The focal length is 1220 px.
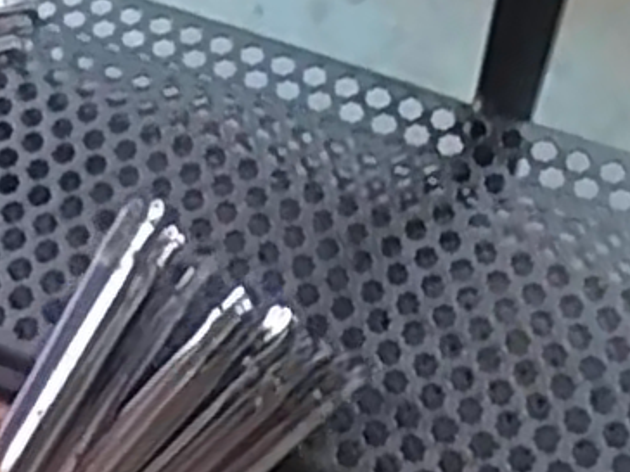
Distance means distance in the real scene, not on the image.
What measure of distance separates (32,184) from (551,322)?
0.175m

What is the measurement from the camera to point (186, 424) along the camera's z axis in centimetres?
36.0

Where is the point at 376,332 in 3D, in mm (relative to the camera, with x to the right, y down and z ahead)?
(19, 30, 382)

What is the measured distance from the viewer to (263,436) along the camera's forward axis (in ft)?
1.181

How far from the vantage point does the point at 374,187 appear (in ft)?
1.328

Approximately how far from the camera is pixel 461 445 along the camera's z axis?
14.36 inches

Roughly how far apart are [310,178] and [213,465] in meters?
0.102

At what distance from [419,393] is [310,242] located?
6.1 centimetres

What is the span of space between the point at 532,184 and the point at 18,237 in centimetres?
17.0

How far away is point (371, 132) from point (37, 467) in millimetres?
157

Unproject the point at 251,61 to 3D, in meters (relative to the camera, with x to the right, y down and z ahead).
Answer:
(-0.022, -0.062, 0.431)

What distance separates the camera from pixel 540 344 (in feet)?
1.244

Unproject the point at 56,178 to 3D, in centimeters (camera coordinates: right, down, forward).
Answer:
(-8.6, -1.9, 40.6)

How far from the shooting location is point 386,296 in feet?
1.273

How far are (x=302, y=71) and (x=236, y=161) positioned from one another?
0.043m

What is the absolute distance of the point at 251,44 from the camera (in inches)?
17.11

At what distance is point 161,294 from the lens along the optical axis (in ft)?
1.250

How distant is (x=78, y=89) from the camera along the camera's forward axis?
422mm
